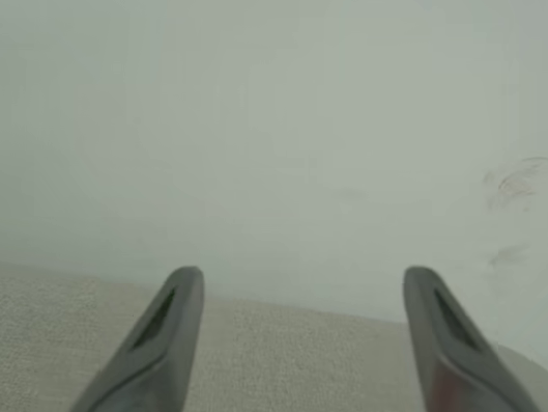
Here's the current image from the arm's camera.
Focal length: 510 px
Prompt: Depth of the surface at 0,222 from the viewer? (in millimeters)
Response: 588 mm

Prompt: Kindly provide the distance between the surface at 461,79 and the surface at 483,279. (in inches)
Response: 9.9 in

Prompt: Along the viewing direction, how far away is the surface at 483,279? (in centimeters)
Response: 62.3 cm

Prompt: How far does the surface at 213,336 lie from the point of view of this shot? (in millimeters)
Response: 366 mm

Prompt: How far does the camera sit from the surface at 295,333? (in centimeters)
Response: 39.9 cm

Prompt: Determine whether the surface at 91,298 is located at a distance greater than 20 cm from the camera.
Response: yes

